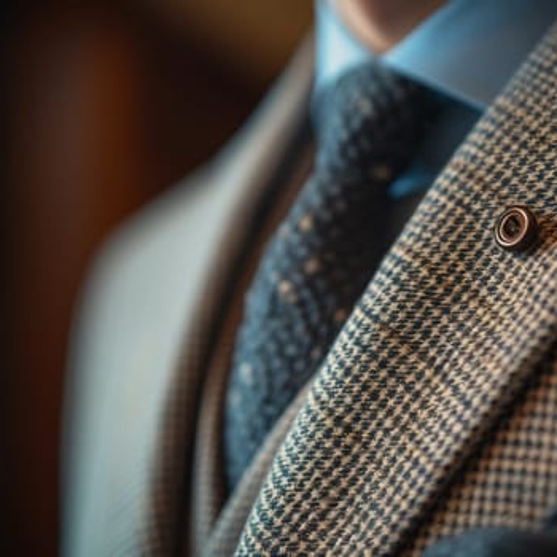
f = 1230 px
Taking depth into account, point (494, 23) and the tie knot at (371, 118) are 0.067 metres apart.
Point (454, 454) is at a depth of 0.399 metres.
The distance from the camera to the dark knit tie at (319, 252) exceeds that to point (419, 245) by 0.082 metres.
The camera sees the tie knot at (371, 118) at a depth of 0.522 metres.
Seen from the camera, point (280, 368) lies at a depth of 0.489 metres.
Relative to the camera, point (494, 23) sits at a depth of 0.497 metres.
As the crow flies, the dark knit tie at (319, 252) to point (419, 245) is 0.092 metres.
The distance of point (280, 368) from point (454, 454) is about 0.115 metres.
